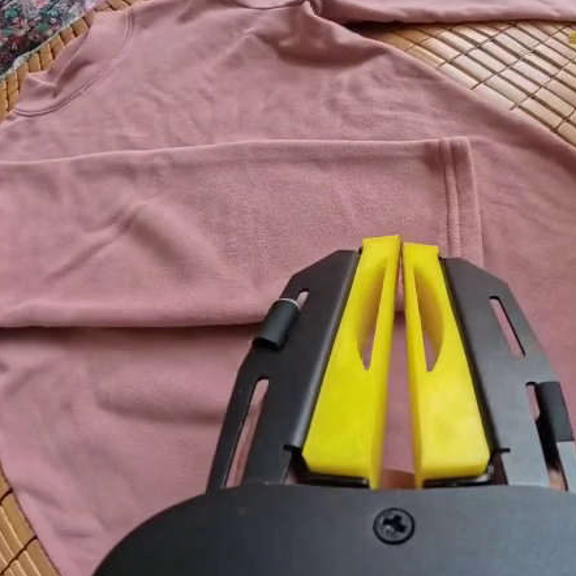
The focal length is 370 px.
less depth (pixel x=515, y=378 vs pixel x=396, y=163): Pixel x=515, y=378.
farther item, pixel x=128, y=433 vs pixel x=295, y=495: Pixel x=128, y=433.
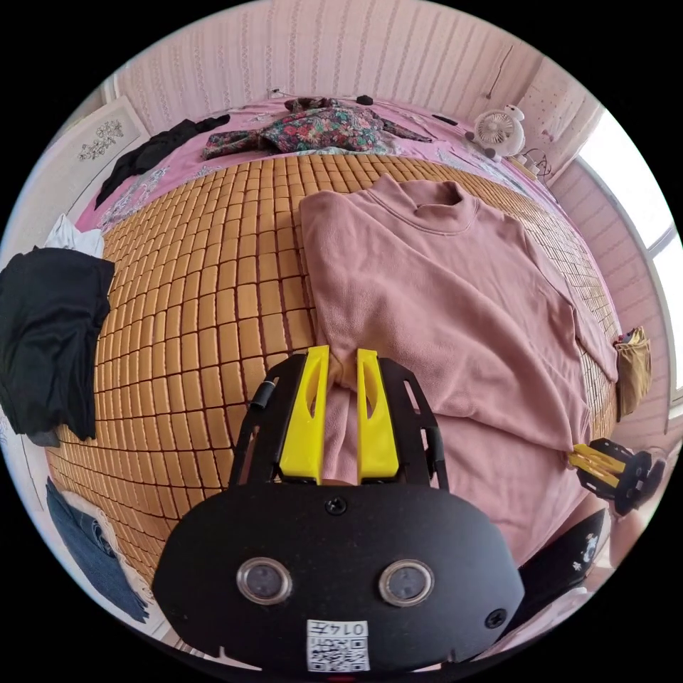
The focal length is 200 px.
less depth (pixel x=249, y=367 vs pixel x=189, y=231): Pixel x=249, y=367.
farther item, pixel x=168, y=289 vs pixel x=486, y=472: Pixel x=168, y=289.
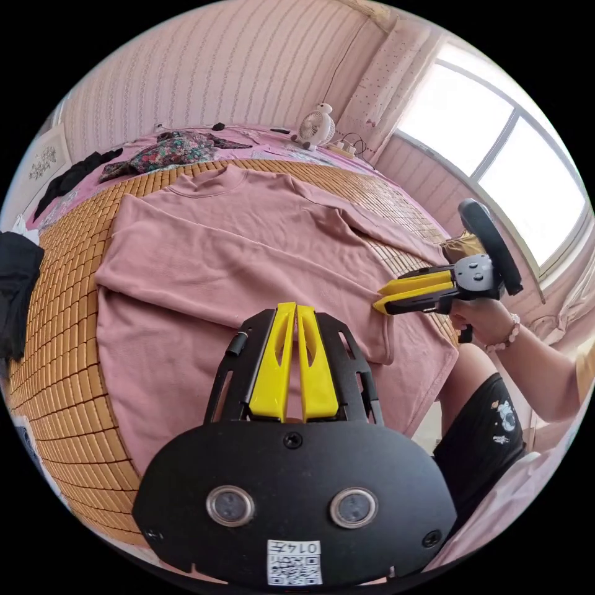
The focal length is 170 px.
less depth (pixel x=440, y=244 vs pixel x=339, y=307): Pixel x=339, y=307.
farther item, pixel x=318, y=149 vs pixel x=192, y=352: Pixel x=318, y=149.
